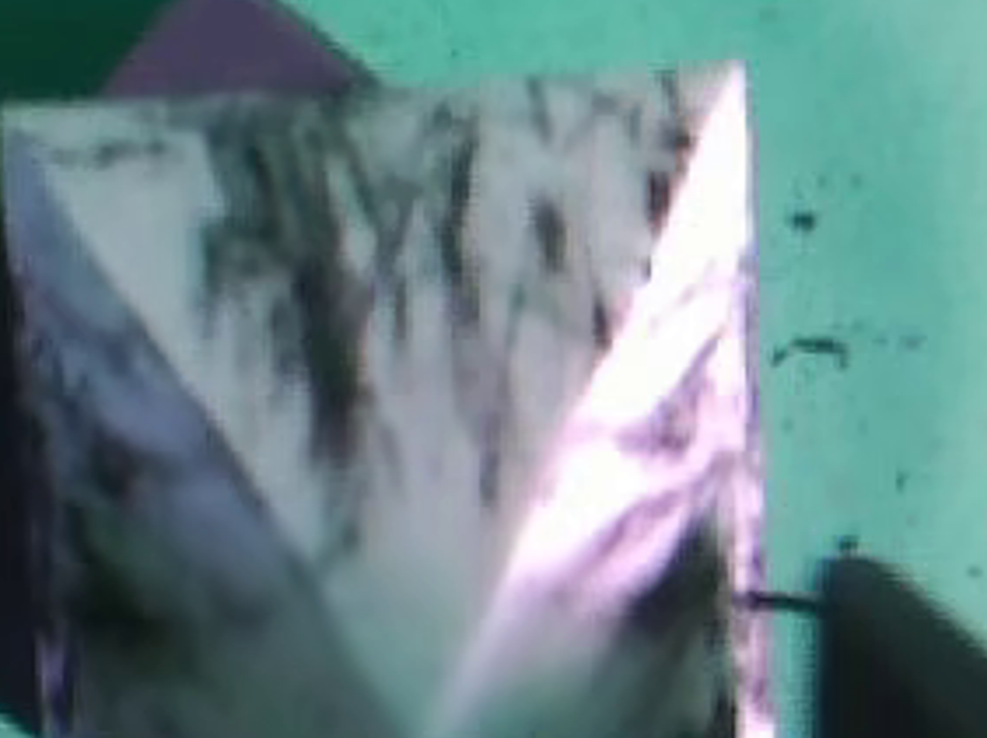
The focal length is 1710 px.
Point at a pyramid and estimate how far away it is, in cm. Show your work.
Location: (390, 438)
Opposite edges: (38, 461), (757, 415)
Size in pixels = sqrt((757 - 38)^2 + (461 - 415)^2) = 720 px
True size: about 5.3 cm
Depth = focal length * true size / size in pixels = 1710 * 5.3 / 720 = 12.6 cm
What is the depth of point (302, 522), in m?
0.12
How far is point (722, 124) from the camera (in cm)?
12.6
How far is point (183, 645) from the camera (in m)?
0.12
